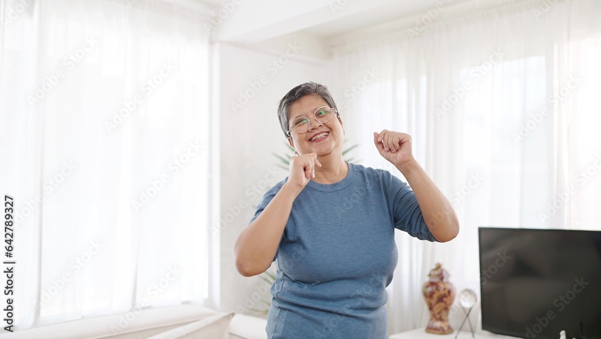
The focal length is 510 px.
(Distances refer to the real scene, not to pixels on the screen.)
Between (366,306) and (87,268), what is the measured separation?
210 cm

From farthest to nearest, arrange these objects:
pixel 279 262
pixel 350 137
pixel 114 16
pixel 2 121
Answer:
pixel 350 137 > pixel 114 16 > pixel 2 121 > pixel 279 262

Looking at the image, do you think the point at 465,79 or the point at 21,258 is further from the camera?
the point at 465,79

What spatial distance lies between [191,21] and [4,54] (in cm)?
121

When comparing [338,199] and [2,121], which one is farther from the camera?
[2,121]

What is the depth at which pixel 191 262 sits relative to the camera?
3400mm

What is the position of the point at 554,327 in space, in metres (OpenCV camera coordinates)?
(1.33, 0.82, 2.68)

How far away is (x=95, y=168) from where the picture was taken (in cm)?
295

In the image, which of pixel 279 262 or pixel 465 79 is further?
pixel 465 79

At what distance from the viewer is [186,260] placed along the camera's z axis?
3375 millimetres

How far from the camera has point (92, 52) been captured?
2969mm

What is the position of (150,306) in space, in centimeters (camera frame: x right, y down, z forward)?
(-92, 84, 315)

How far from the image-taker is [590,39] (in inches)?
113

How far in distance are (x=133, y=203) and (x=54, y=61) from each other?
3.00ft

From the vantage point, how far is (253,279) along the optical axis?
3.79m

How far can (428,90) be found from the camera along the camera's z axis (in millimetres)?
3625

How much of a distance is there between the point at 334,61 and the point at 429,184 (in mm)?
3140

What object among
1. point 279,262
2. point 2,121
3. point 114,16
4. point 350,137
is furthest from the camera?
point 350,137

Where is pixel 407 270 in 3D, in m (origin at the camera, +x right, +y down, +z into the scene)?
(0.78, 0.73, 3.71)

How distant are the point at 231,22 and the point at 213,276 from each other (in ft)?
5.71

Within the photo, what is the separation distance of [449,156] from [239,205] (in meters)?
1.50

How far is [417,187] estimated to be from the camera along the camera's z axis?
133 centimetres

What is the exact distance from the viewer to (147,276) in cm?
316
